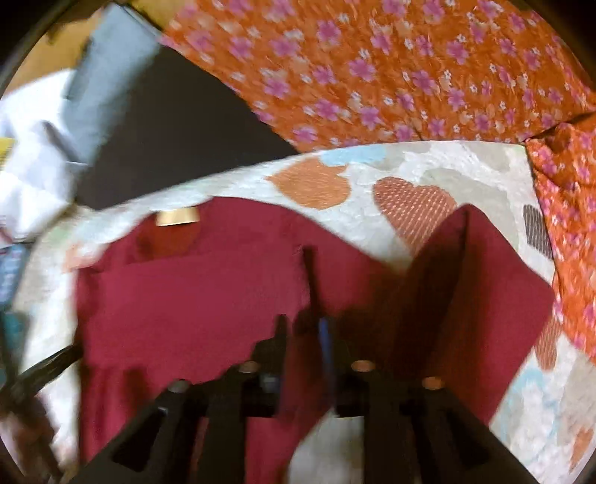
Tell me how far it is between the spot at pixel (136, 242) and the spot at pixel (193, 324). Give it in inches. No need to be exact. Approx. 7 inches.
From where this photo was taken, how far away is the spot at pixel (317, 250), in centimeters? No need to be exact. Approx. 19 centimeters.
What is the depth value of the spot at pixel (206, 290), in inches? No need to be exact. Approx. 8 inches.
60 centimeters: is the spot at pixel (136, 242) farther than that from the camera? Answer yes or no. No.
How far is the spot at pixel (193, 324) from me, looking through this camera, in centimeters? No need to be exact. Approx. 18 centimeters.
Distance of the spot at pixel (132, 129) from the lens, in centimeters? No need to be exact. Approx. 28 centimeters.
